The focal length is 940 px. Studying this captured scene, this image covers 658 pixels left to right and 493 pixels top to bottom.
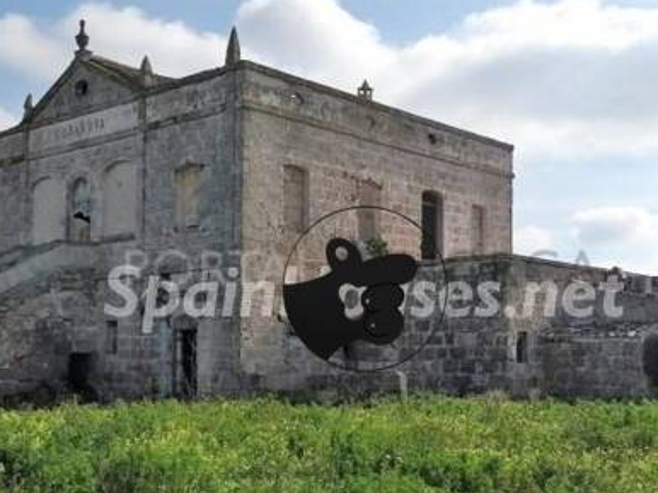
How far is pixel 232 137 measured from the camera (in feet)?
66.6

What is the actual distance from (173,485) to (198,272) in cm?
1180

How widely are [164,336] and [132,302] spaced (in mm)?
1419

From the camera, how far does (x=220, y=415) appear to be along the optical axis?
1363 cm

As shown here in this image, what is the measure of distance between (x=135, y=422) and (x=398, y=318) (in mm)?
8388

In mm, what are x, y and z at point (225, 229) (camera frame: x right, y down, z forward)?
(-2206, -360, 20306)

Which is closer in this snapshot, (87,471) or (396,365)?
(87,471)

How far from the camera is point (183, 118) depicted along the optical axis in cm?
2144

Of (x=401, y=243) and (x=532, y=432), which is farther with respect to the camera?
(x=401, y=243)

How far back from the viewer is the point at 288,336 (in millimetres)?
20739

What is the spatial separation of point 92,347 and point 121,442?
39.2ft

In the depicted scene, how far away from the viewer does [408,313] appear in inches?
777

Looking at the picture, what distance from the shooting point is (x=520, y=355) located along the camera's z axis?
1865 centimetres

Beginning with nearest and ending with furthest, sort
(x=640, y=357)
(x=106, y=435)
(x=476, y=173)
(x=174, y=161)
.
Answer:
1. (x=106, y=435)
2. (x=640, y=357)
3. (x=174, y=161)
4. (x=476, y=173)

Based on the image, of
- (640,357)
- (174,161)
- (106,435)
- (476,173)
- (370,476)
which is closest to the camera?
(370,476)

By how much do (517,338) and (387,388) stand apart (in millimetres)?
2833

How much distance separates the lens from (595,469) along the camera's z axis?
946 cm

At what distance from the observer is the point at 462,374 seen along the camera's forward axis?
60.9 feet

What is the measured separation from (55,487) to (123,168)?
581 inches

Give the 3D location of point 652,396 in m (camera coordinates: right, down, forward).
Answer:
(6.28, 2.91, 17.98)

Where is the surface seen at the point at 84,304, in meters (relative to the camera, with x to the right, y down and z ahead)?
(-5.80, 1.38, 22.53)

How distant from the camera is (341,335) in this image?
2034cm
